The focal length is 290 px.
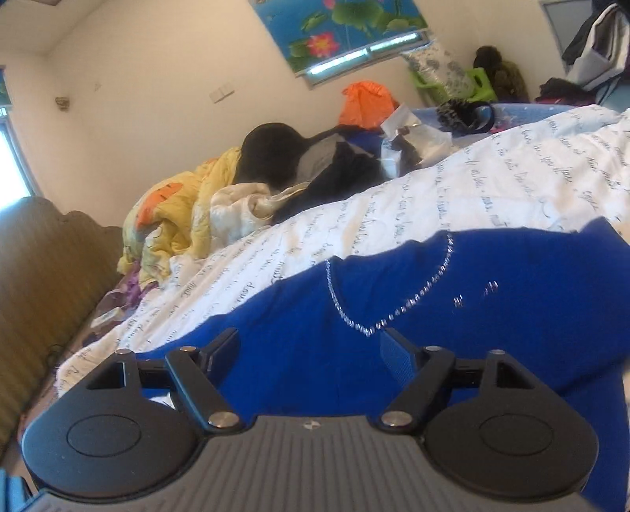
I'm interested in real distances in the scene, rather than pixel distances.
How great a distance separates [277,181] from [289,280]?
0.563 meters

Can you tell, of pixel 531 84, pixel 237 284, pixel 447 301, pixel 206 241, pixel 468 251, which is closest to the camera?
pixel 447 301

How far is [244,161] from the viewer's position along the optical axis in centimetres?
91.3

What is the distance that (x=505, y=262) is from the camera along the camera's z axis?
0.238 metres

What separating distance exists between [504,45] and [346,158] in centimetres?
234.1

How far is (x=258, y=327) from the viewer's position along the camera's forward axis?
1.205 ft

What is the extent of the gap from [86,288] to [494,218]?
1804mm

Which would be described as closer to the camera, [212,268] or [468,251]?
[468,251]

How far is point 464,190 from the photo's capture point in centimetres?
39.5

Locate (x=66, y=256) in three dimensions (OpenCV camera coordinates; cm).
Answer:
(-137.8, -3.3, 122.6)

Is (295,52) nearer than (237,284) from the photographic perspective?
No

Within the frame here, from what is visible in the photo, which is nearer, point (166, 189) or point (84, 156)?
point (166, 189)

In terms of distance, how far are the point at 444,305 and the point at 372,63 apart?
7.484ft

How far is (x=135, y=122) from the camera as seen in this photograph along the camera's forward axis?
1770 mm

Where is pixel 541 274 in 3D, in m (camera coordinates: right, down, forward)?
(0.201, 0.010, 0.200)

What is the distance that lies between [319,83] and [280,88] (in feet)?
0.942

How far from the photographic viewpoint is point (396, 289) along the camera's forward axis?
29.9 centimetres

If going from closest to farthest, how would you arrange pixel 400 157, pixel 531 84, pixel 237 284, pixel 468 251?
1. pixel 468 251
2. pixel 237 284
3. pixel 400 157
4. pixel 531 84

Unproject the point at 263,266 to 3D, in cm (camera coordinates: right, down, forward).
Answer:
(-9.1, 0.6, 54.9)

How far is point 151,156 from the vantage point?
1904mm

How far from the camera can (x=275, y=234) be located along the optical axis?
66.4 cm

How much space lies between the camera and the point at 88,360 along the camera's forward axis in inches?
20.14

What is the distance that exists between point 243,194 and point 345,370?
69.0 centimetres
